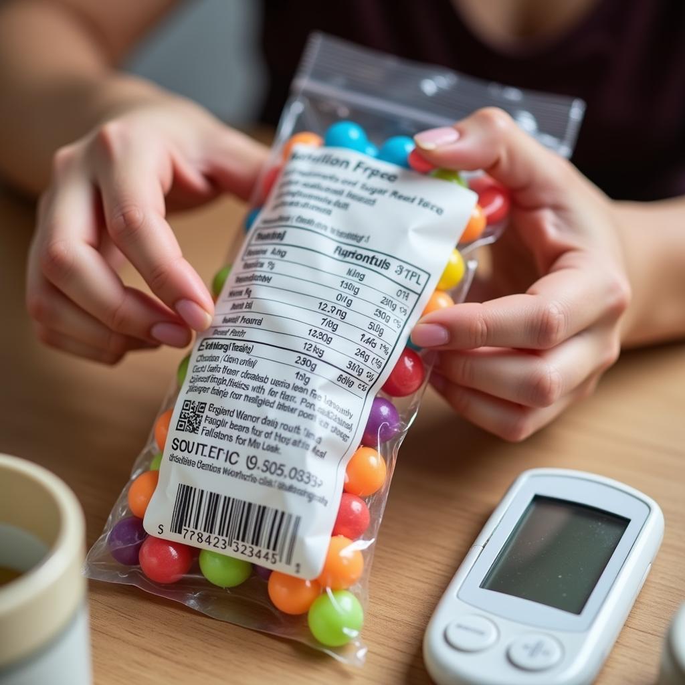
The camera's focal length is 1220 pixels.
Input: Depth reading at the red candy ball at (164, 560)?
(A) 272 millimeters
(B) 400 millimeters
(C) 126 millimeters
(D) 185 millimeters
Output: B
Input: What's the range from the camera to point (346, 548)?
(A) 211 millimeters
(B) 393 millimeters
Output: B
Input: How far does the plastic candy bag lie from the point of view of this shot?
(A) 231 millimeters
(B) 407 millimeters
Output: B
